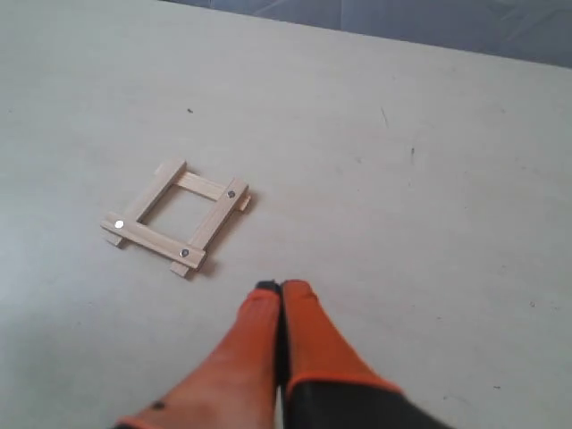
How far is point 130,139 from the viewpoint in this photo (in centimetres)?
51.8

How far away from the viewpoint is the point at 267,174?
0.476 meters

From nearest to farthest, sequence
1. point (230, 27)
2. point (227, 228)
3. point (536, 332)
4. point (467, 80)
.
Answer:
1. point (536, 332)
2. point (227, 228)
3. point (467, 80)
4. point (230, 27)

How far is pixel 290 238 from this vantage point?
1.408 feet

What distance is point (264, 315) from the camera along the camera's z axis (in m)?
0.094

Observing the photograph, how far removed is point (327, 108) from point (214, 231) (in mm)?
205

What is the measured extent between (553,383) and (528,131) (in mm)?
262

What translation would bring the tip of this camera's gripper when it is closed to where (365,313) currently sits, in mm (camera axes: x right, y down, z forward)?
(71, 69, 262)

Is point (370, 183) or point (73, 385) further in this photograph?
point (370, 183)

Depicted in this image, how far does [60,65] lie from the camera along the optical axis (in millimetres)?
607

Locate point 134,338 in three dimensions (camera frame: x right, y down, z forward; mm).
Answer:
(-130, 123, 383)

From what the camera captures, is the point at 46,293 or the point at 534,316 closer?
the point at 534,316

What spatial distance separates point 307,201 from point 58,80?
385mm

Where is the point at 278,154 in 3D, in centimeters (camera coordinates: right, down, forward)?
(-0.7, -4.7, 49.1)

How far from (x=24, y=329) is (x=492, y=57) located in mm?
589

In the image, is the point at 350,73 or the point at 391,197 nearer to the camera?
the point at 391,197

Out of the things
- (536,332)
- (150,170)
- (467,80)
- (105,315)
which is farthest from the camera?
(467,80)

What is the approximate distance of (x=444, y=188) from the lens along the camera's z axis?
44.8cm

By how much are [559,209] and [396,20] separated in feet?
1.283

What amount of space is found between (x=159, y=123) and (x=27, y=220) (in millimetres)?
176

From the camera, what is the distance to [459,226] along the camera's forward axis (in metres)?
0.422

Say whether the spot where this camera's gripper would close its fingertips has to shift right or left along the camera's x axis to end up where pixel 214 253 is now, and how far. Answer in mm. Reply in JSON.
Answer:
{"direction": "left", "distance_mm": 68}

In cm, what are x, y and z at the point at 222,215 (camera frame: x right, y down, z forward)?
(-6.2, 2.0, 43.7)

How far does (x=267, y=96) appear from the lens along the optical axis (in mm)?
544

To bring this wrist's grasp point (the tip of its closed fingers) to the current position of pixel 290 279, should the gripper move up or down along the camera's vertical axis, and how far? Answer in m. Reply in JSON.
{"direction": "down", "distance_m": 0.045}

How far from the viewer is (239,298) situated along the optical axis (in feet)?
1.305

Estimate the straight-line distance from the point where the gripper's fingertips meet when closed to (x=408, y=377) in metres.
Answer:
0.274
